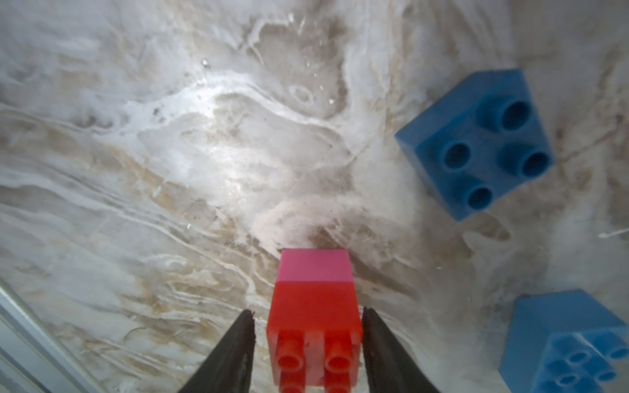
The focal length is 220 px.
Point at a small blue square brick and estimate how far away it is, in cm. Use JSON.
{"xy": [477, 146], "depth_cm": 6.5}
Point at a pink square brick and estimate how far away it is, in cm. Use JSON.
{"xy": [314, 265], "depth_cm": 9.7}
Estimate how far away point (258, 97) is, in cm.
7.9
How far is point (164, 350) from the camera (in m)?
0.142
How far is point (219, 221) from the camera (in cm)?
10.1
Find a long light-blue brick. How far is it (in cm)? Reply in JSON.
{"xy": [572, 343], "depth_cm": 9.8}
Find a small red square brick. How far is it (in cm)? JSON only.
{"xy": [314, 327], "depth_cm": 7.5}
